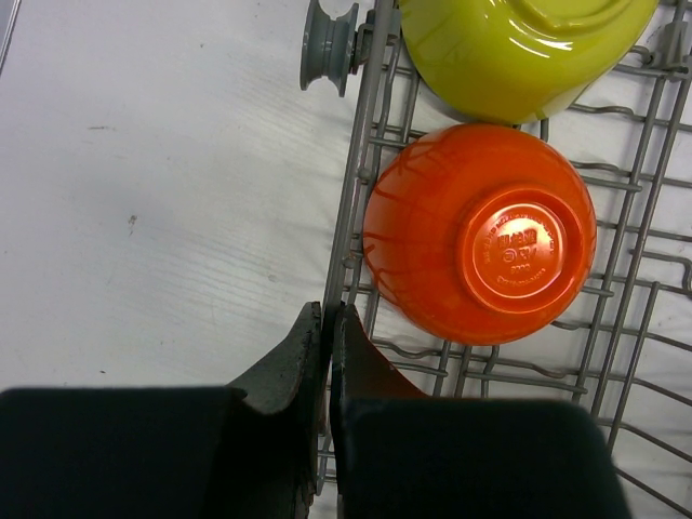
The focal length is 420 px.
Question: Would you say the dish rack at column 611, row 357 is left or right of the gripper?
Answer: right

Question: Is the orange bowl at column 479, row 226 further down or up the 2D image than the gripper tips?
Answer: Up

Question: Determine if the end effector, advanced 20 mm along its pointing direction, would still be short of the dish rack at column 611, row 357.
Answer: Yes

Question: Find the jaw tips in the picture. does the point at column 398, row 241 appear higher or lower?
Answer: Higher

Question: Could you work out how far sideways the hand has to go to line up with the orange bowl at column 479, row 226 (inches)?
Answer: right by 2.1

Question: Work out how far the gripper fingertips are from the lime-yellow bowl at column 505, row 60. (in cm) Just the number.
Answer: 12.3

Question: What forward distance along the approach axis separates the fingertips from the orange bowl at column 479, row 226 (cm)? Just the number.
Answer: 3.1

